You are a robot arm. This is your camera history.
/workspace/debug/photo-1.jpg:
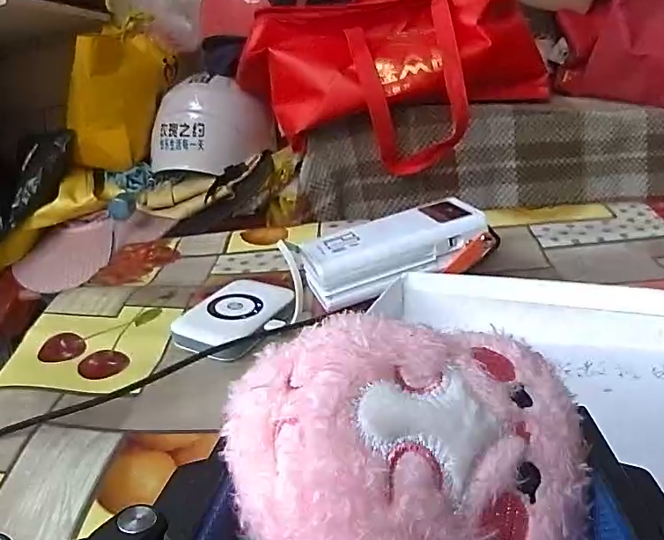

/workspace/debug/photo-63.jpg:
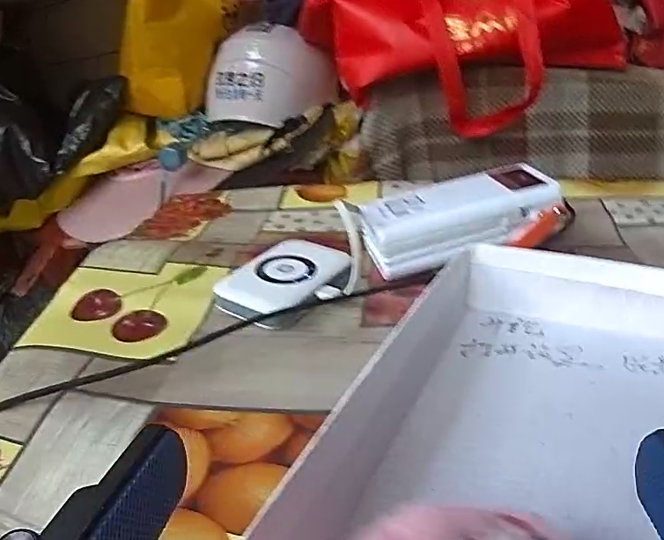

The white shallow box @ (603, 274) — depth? Approx. 28.0 cm
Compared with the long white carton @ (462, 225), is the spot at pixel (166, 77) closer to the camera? No
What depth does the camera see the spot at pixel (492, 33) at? Approx. 57.3 cm
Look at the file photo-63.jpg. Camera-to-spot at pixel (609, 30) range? Approx. 60.0 cm
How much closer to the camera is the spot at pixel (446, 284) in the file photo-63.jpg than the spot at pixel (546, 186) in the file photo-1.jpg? 41.3 cm
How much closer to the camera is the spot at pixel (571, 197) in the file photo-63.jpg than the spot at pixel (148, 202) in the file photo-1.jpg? 30.2 cm
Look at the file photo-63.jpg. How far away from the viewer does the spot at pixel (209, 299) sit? Approx. 35.7 cm
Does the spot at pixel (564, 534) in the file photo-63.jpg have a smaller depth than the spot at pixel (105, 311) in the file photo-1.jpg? Yes
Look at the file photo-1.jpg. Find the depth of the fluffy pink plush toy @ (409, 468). Approx. 7.5 cm
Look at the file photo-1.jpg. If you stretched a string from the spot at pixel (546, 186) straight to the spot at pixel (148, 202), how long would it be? Approx. 57.3 cm
